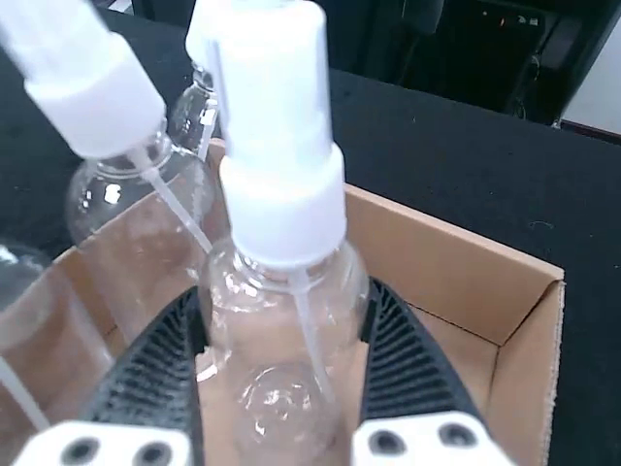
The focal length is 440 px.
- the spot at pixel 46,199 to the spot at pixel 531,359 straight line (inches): 9
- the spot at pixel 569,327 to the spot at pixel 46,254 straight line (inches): 9
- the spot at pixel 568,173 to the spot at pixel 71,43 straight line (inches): 11
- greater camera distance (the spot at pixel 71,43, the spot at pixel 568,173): spot at pixel 568,173
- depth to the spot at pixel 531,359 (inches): 6
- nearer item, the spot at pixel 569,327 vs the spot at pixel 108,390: spot at pixel 108,390
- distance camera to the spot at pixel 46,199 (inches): 9
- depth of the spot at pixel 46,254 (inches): 8
